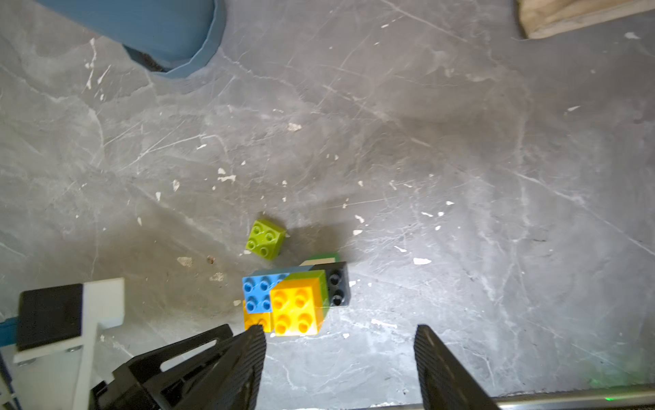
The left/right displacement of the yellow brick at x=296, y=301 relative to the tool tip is 1.1 inches to the left.
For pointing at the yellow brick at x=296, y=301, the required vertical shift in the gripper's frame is down.
